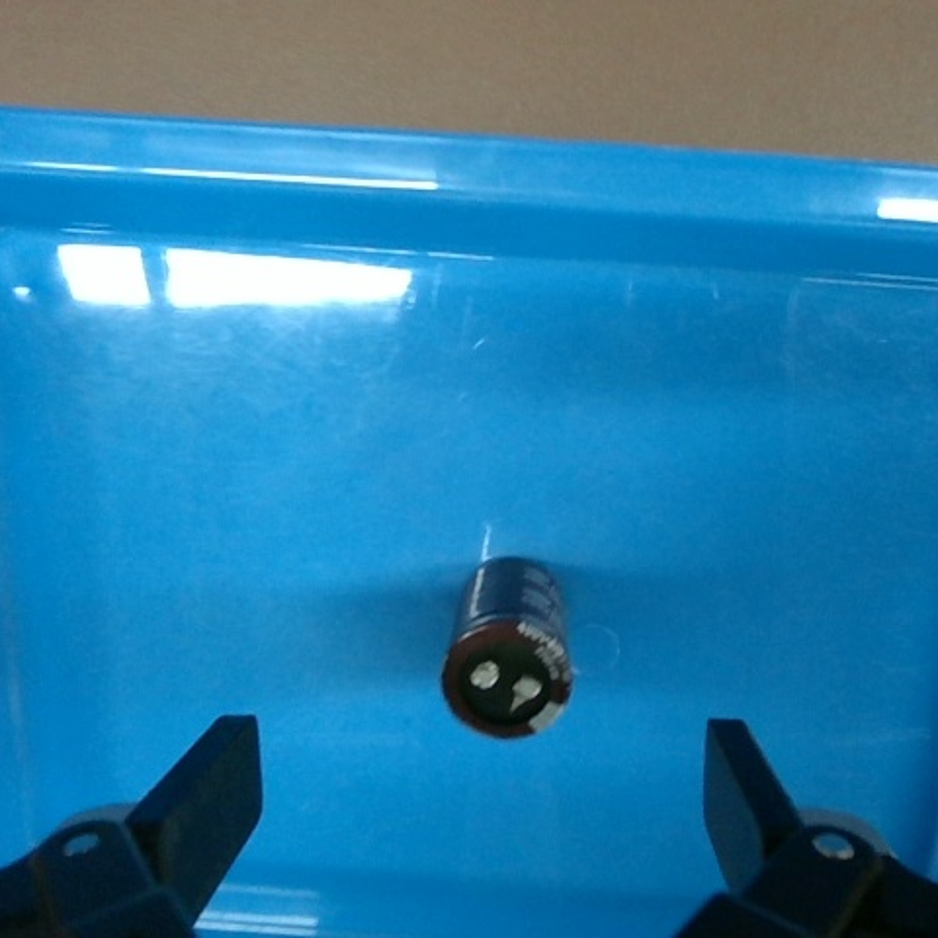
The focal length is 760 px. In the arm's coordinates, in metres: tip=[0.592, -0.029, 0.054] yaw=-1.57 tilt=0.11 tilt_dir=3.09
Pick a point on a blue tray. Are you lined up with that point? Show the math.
Blue tray: pixel (808, 415)
Spot straight below the gripper: (486, 731)
Gap right in the picture ≈ 0.087 m
Gap up in the picture ≈ 0.068 m
Picture right, in the arm's axes = (cos(yaw), sin(yaw)) = (cos(-1.57), sin(-1.57)) = (0.001, -1.000)
Picture up, in the arm's axes = (-sin(yaw), cos(yaw)) = (1.000, 0.001)
Move = gap right × picture right + gap up × picture up = 0.087 × (0.001, -1.000) + 0.068 × (1.000, 0.001) = (0.068, -0.087) m
Goal = tip + move = (0.592, -0.029) + (0.068, -0.087) = (0.660, -0.116) m
Length of the move = √(0.068² + (-0.087)²) = 0.110 m
Lined up (within 0.02 m)? 0.110 ≥ 0.02, so no
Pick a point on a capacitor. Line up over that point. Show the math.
Capacitor: pixel (509, 663)
Spot straight below the gripper: (486, 731)
Gap right in the picture ≈ 0.006 m
Gap up in the picture ≈ 0.018 m
Picture right, in the arm's axes = (cos(yaw), sin(yaw)) = (cos(-1.57), sin(-1.57)) = (0.001, -1.000)
Picture up, in the arm's axes = (-sin(yaw), cos(yaw)) = (1.000, 0.001)
Move = gap right × picture right + gap up × picture up = 0.006 × (0.001, -1.000) + 0.018 × (1.000, 0.001) = (0.018, -0.006) m
Goal = tip + move = (0.592, -0.029) + (0.018, -0.006) = (0.610, -0.035) m
Length of the move = √(0.018² + (-0.006)²) = 0.019 m
Already lined up (within 0.02 m)? 0.019 < 0.02, so yes
